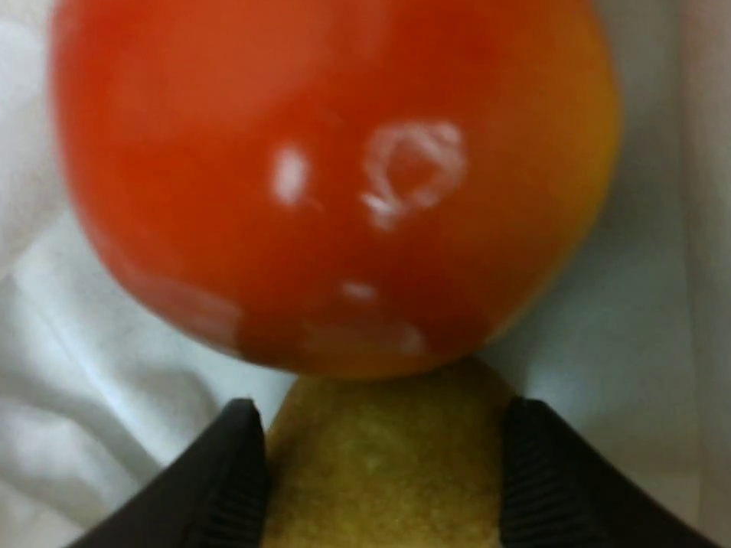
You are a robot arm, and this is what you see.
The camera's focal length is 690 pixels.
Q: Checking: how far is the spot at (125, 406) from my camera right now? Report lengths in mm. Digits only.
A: 144
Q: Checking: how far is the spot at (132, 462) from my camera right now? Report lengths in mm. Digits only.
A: 149
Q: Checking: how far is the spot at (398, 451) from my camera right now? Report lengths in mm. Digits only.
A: 105
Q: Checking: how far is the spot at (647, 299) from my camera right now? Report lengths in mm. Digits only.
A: 143
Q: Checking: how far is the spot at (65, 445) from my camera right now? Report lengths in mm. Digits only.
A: 147
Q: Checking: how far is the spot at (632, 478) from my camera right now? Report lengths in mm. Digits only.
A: 153
